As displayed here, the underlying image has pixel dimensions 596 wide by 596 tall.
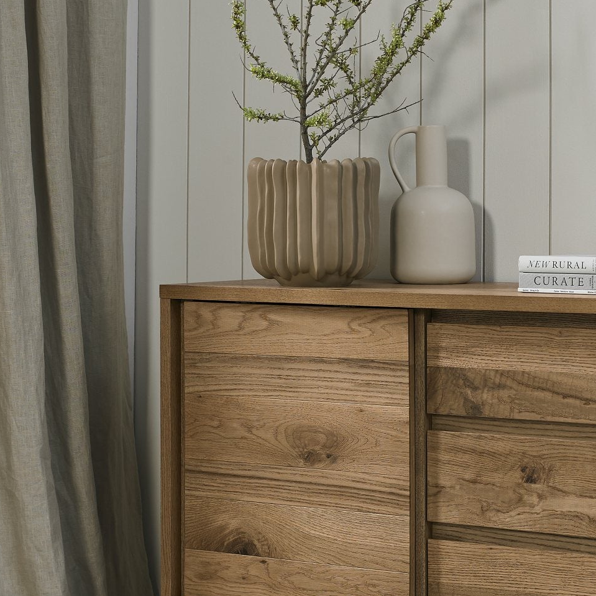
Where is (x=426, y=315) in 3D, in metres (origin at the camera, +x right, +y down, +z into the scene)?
(0.20, 0.03, 2.32)

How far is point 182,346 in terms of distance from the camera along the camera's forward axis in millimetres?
2597

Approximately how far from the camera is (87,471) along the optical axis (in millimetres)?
2819

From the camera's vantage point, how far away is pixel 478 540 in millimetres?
2264

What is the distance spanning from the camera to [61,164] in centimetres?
278

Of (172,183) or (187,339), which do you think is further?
(172,183)

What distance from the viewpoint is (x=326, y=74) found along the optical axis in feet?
9.36

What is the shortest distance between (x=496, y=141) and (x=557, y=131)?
12 centimetres

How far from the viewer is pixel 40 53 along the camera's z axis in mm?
2770

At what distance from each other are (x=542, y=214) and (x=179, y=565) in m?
0.87

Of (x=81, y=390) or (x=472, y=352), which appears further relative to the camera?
(x=81, y=390)

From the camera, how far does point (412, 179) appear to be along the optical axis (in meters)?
2.75

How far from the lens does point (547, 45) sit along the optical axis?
2576mm

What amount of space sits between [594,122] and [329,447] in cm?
71

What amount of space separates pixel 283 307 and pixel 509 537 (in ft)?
1.73

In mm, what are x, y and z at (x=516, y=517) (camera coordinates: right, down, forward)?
(322, 324, 2222)

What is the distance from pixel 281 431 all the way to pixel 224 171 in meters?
0.70

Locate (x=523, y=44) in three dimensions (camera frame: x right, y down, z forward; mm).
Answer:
(389, -437, 2602)

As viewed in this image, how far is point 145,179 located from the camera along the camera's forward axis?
10.1ft

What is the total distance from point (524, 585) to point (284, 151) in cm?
104
